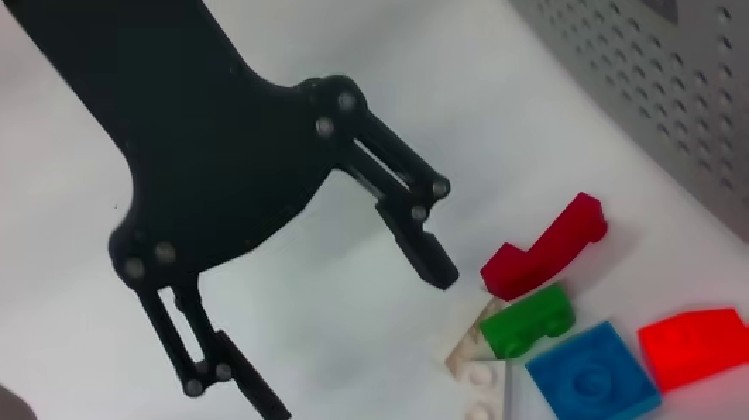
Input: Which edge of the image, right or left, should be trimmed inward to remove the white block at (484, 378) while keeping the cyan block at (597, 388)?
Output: left
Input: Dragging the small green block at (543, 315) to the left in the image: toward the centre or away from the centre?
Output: toward the centre
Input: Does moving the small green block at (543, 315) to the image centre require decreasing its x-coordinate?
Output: yes
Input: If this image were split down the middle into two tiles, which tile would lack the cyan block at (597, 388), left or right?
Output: left
